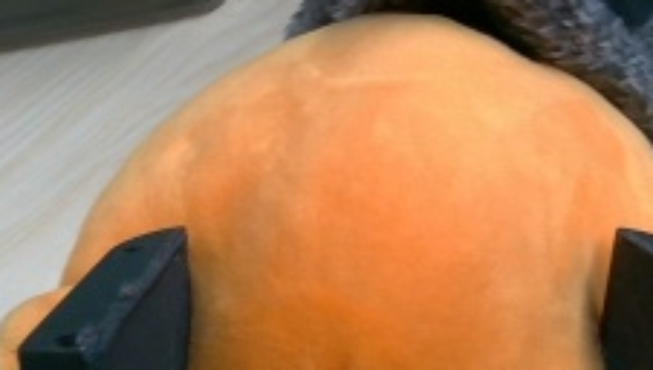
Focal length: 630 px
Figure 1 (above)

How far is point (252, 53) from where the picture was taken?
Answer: around 29.7 cm
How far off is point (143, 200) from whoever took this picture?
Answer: around 10.2 cm
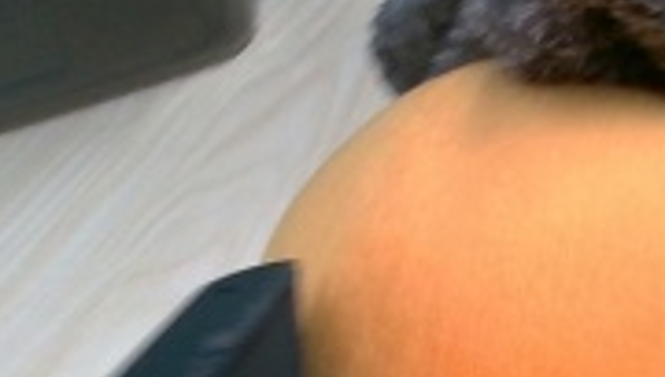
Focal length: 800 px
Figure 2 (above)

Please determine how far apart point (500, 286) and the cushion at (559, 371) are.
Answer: around 1.7 cm
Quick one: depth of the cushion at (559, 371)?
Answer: around 9.0 cm
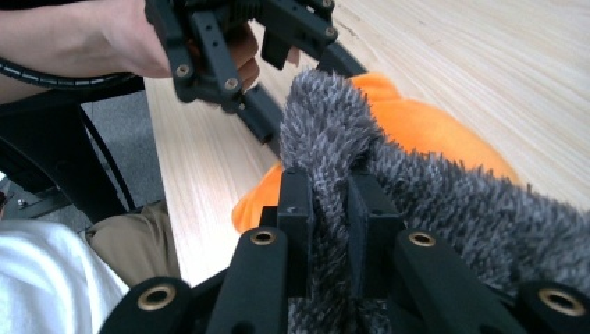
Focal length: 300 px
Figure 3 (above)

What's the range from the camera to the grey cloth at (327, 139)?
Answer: around 9.3 cm
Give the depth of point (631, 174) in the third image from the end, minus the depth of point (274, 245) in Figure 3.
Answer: 4.1 cm
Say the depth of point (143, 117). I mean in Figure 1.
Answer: around 26.1 cm
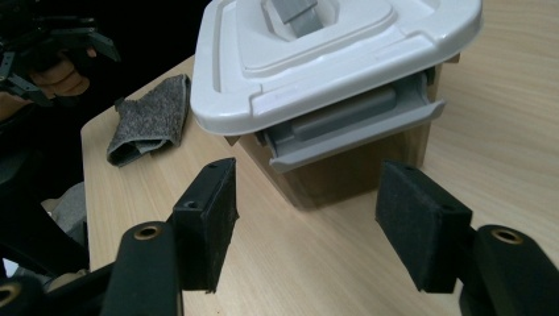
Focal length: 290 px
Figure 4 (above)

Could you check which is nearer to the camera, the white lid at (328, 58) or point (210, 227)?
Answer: point (210, 227)
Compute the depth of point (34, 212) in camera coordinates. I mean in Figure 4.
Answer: around 46.1 cm
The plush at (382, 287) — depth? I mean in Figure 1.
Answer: around 8.5 cm
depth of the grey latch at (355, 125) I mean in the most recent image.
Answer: around 15.4 cm
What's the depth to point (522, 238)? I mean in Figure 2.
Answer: around 10.7 cm
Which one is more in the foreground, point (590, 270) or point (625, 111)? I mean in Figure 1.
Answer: point (590, 270)
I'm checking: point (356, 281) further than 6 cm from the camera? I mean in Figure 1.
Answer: yes
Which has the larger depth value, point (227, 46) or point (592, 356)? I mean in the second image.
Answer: point (227, 46)
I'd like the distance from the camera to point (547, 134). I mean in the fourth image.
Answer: around 22.5 cm
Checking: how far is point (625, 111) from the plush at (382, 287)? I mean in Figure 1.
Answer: around 8.0 cm
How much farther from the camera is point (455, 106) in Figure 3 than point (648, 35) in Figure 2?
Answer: 17.6 cm
